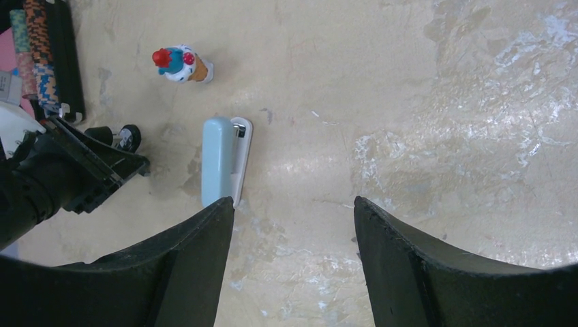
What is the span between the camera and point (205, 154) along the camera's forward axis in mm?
306

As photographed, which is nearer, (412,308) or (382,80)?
(412,308)

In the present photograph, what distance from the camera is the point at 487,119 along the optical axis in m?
0.240

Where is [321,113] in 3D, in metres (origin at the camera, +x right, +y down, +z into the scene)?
(0.027, -0.055, 0.301)

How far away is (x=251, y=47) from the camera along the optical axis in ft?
1.088

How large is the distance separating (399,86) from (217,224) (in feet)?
0.712

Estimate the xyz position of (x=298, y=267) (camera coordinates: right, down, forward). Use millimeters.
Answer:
(4, 109, 323)

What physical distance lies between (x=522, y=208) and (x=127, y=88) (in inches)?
19.24

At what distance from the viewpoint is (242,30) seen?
0.336 metres

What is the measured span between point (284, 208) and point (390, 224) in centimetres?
23.0

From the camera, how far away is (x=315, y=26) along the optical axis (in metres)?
0.298

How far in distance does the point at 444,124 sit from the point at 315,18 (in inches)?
6.42

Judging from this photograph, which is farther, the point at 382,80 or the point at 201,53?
the point at 201,53

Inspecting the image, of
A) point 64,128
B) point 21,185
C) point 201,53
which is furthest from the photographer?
point 201,53

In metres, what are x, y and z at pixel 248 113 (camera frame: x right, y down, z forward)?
(-0.053, -0.062, 0.339)

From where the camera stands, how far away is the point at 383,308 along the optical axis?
98 millimetres

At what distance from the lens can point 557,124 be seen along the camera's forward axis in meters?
0.221

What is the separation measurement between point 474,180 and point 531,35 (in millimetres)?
119

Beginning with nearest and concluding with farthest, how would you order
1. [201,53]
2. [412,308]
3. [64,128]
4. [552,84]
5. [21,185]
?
[412,308], [552,84], [21,185], [64,128], [201,53]

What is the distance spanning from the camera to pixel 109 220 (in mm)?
462

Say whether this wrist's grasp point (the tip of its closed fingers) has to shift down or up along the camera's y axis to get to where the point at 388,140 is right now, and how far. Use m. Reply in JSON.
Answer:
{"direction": "up", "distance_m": 0.051}

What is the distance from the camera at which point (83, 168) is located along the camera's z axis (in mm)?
303

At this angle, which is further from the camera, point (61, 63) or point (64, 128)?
point (61, 63)

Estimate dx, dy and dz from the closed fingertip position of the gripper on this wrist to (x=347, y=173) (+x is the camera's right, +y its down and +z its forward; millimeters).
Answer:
(55, -20, 145)

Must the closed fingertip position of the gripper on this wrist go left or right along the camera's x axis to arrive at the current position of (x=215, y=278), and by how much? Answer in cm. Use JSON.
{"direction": "left", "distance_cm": 3.0}

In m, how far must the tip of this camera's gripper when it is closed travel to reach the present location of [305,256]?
0.185

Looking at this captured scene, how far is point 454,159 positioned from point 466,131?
0.026m
